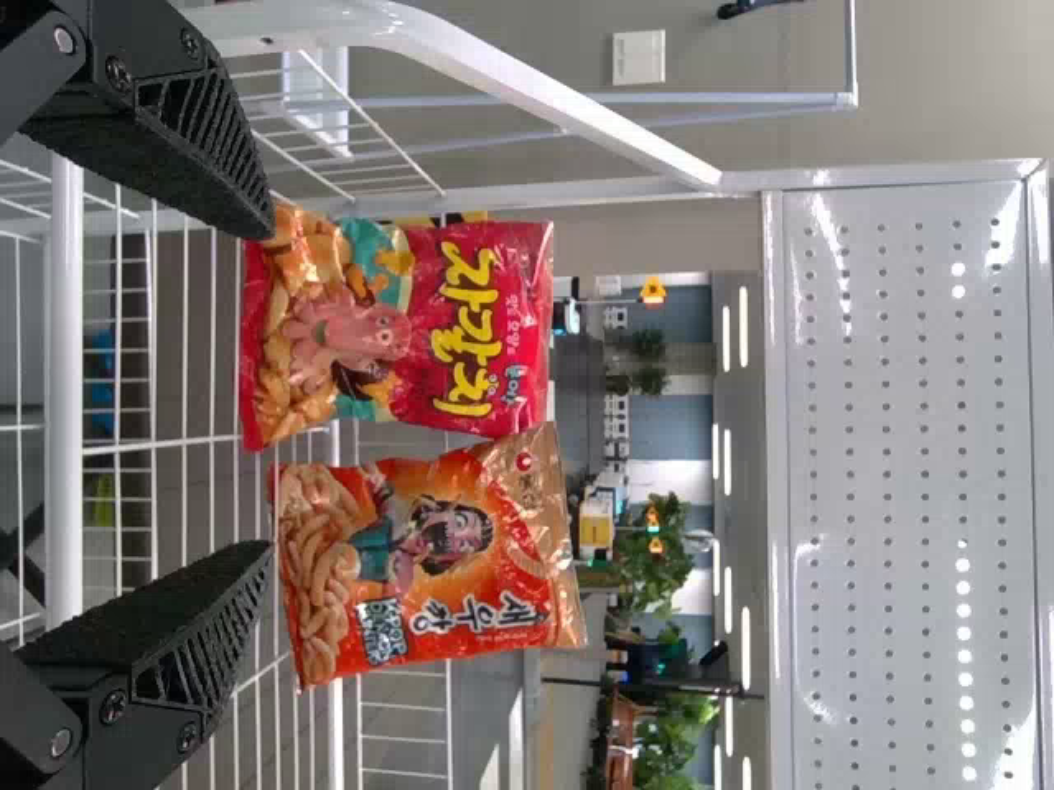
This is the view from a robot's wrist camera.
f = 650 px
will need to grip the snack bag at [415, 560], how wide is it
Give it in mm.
146 millimetres
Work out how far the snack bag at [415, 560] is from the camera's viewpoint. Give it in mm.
454 millimetres
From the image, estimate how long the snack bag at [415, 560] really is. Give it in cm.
20.8 centimetres
